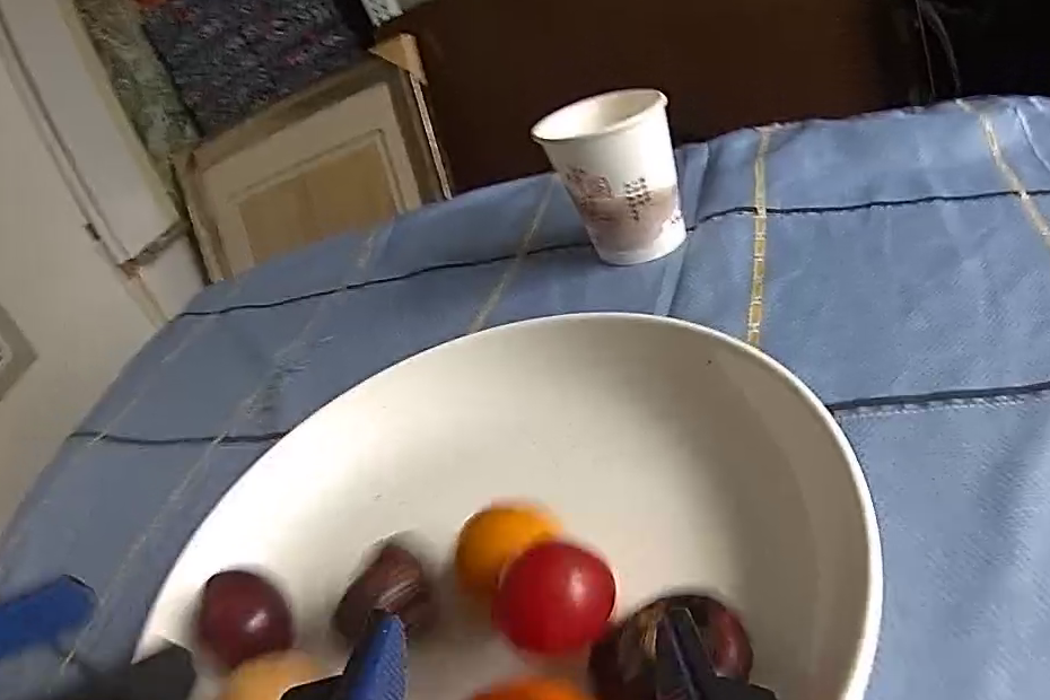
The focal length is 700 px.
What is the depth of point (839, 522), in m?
0.175
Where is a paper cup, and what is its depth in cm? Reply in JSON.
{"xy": [605, 148], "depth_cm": 32.5}
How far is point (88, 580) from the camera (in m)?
0.348
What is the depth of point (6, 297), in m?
1.076
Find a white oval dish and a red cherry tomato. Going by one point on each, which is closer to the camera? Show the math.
White oval dish: pixel (681, 453), depth ≈ 24.6 cm
Red cherry tomato: pixel (556, 601), depth ≈ 17.2 cm
Comparison: 17.2 < 24.6
Closer to the camera: red cherry tomato
